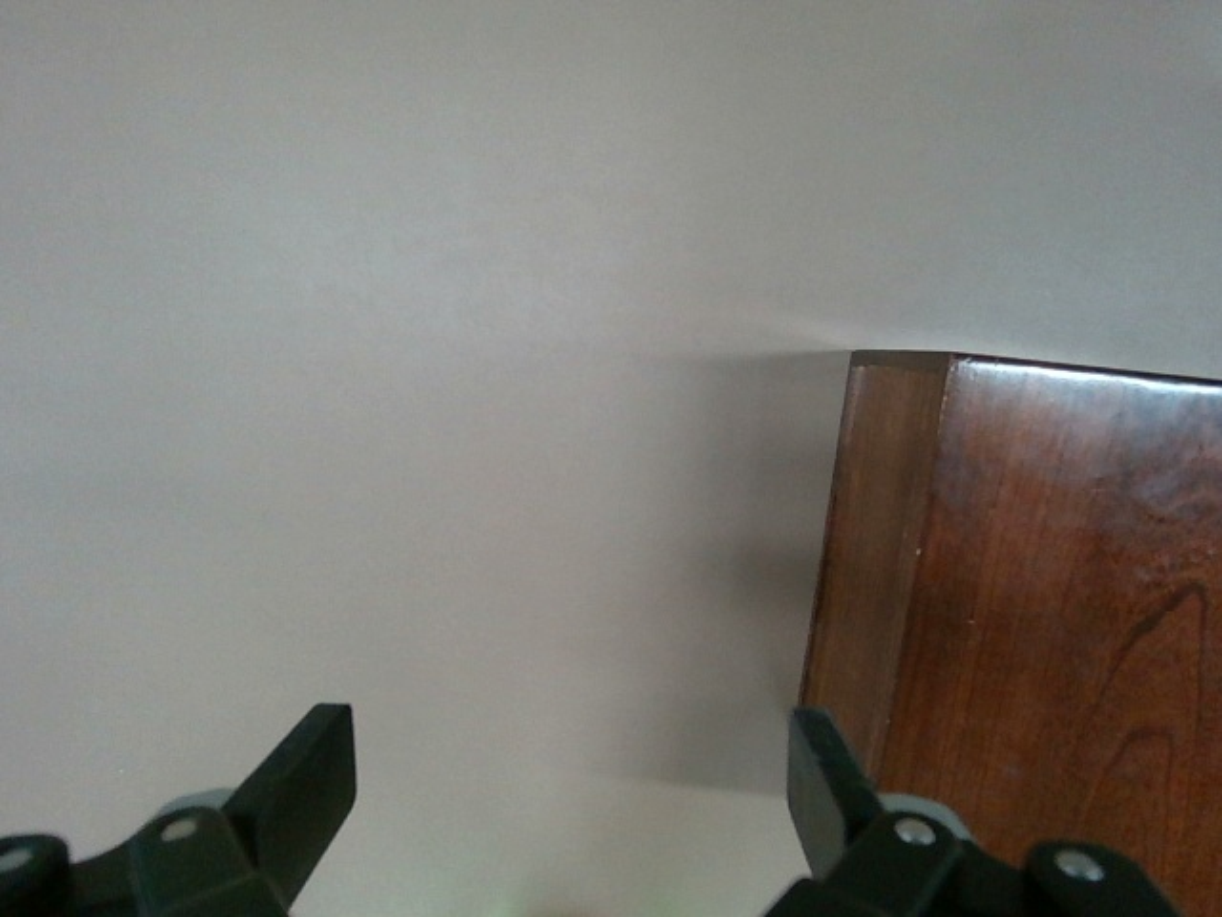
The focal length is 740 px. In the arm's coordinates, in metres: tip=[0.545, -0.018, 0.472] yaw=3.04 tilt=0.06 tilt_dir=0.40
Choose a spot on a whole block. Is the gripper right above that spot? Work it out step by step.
Whole block: at (1016, 654)
Spot straight below the gripper: (636, 472)
Offset right in the picture ≈ 0.230 m
Offset up in the picture ≈ -0.083 m
Picture right, in the arm's axes = (cos(yaw), sin(yaw)) = (cos(3.04), sin(3.04)) = (-0.995, 0.101)
Picture up, in the arm's axes = (-sin(yaw), cos(yaw)) = (-0.101, -0.995)
Move = offset right × picture right + offset up × picture up = 0.230 × (-0.995, 0.101) + (-0.083) × (-0.101, -0.995) = (-0.220, 0.106) m
Target = tip + move = (0.545, -0.018) + (-0.220, 0.106) = (0.325, 0.088) m
Distance to move = √((-0.220)² + 0.106²) = 0.244 m
Lined up (within 0.02 m)? 0.244 ≥ 0.02, so no
